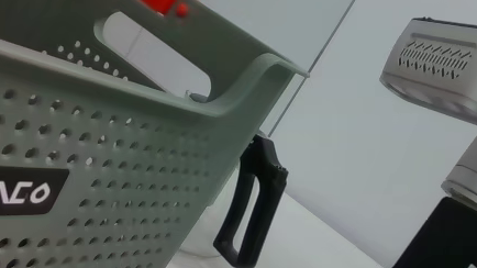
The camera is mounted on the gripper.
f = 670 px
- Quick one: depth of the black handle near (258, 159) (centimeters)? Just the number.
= 54.5
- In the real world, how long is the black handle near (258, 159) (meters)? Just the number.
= 0.107
